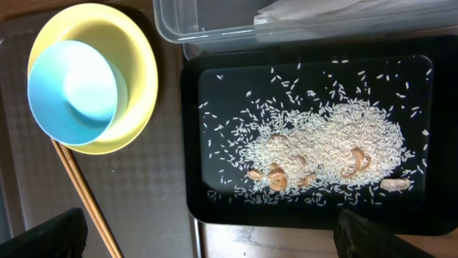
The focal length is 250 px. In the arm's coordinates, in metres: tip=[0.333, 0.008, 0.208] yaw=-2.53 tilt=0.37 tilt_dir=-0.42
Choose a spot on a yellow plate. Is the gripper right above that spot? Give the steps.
Yellow plate: pixel (91, 23)
Spot straight below the gripper: (243, 148)
Gap right in the picture ≈ -0.193 m
Gap up in the picture ≈ 0.154 m
Picture right, in the arm's axes = (cos(yaw), sin(yaw)) = (cos(-2.53), sin(-2.53)) = (-0.819, -0.574)
Picture up, in the arm's axes = (-sin(yaw), cos(yaw)) = (0.574, -0.819)
Move = gap right · picture right + gap up · picture up = -0.193 · (-0.819, -0.574) + 0.154 · (0.574, -0.819) = (0.246, -0.015) m
Target = tip + move = (0.333, 0.008) + (0.246, -0.015) = (0.579, -0.007) m
Distance to move = √(0.246² + (-0.015)²) = 0.246 m
Lined up (within 0.02 m)? 0.246 ≥ 0.02, so no
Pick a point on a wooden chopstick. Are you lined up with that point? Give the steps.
Wooden chopstick: pixel (64, 152)
Spot straight below the gripper: (243, 148)
Gap right in the picture ≈ -0.249 m
Gap up in the picture ≈ -0.015 m
Picture right, in the arm's axes = (cos(yaw), sin(yaw)) = (cos(-2.53), sin(-2.53)) = (-0.819, -0.574)
Picture up, in the arm's axes = (-sin(yaw), cos(yaw)) = (0.574, -0.819)
Move = gap right · picture right + gap up · picture up = -0.249 · (-0.819, -0.574) + (-0.015) · (0.574, -0.819) = (0.195, 0.155) m
Target = tip + move = (0.333, 0.008) + (0.195, 0.155) = (0.528, 0.163) m
Distance to move = √(0.195² + 0.155²) = 0.249 m
Lined up (within 0.02 m)? 0.249 ≥ 0.02, so no
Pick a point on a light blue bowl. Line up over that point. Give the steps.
Light blue bowl: pixel (75, 107)
Spot straight below the gripper: (243, 148)
Gap right in the picture ≈ -0.229 m
Gap up in the picture ≈ 0.048 m
Picture right, in the arm's axes = (cos(yaw), sin(yaw)) = (cos(-2.53), sin(-2.53)) = (-0.819, -0.574)
Picture up, in the arm's axes = (-sin(yaw), cos(yaw)) = (0.574, -0.819)
Move = gap right · picture right + gap up · picture up = -0.229 · (-0.819, -0.574) + 0.048 · (0.574, -0.819) = (0.215, 0.092) m
Target = tip + move = (0.333, 0.008) + (0.215, 0.092) = (0.548, 0.100) m
Distance to move = √(0.215² + 0.092²) = 0.234 m
Lined up before moving (within 0.02 m)? 0.234 ≥ 0.02, so no
